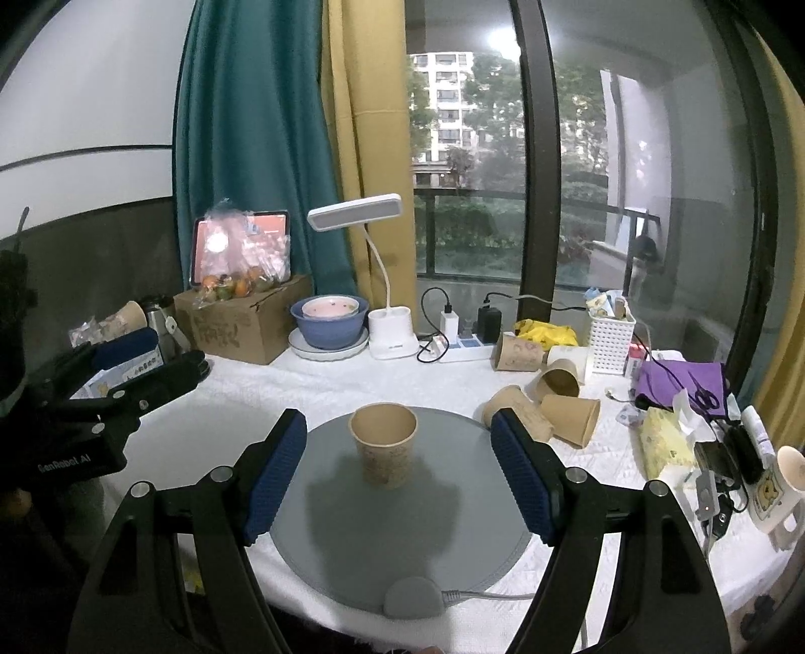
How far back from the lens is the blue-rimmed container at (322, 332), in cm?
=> 60.4
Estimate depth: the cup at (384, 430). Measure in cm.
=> 34.6
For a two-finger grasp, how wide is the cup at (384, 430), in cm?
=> 5.6
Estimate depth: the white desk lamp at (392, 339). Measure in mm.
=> 683
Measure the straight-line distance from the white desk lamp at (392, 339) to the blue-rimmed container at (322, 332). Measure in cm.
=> 15.9
